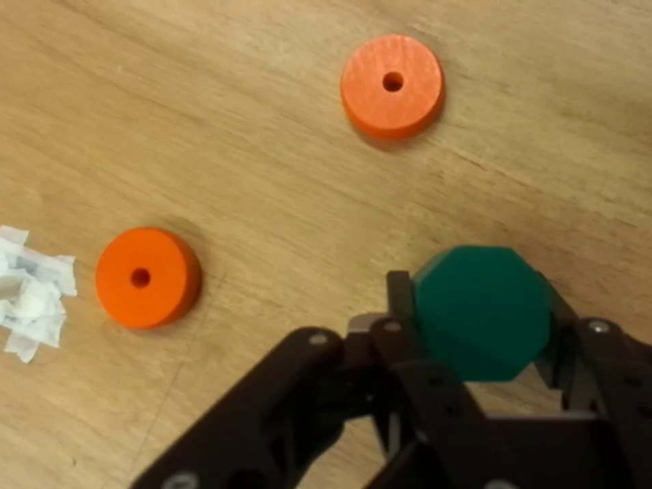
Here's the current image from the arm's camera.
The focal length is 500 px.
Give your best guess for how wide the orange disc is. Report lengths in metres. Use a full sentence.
The real-world width of the orange disc is close to 0.037 m.
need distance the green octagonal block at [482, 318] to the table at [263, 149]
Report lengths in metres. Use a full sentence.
The green octagonal block and the table are 0.104 m apart.
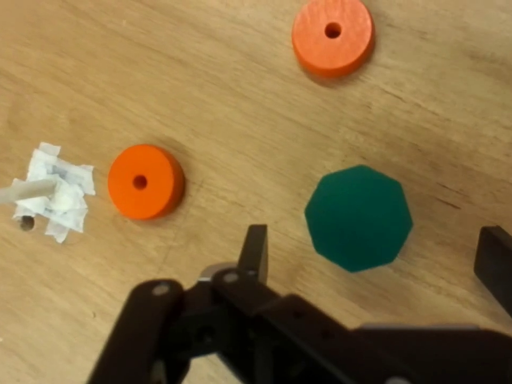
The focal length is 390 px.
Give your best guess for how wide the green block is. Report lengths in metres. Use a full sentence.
The real-world width of the green block is close to 0.037 m.
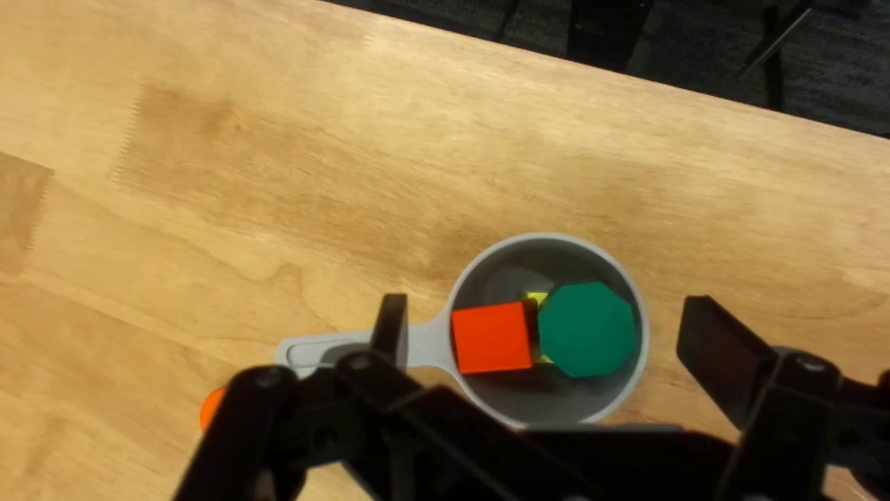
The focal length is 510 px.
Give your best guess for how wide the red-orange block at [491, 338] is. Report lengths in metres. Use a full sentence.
The real-world width of the red-orange block at [491, 338] is close to 0.032 m.
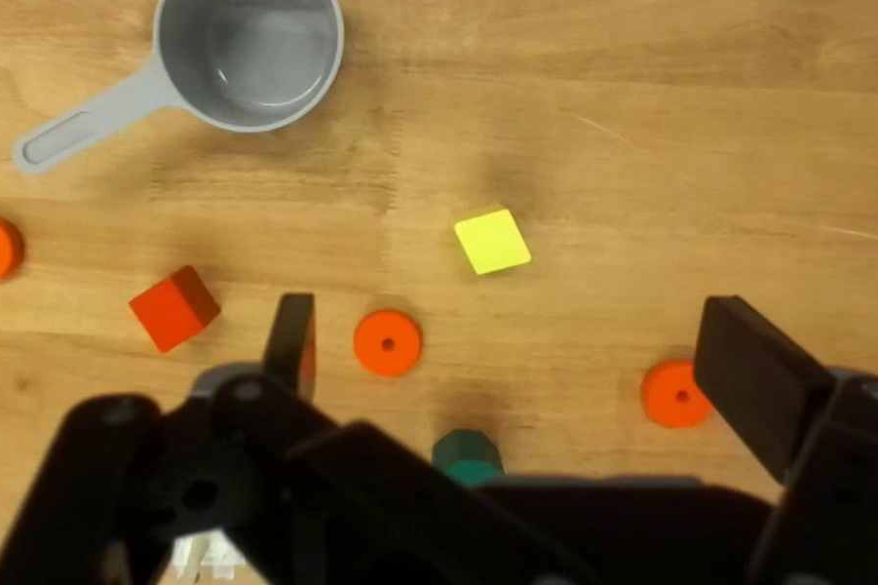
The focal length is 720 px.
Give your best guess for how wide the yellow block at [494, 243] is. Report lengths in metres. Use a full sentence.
The real-world width of the yellow block at [494, 243] is close to 0.030 m.
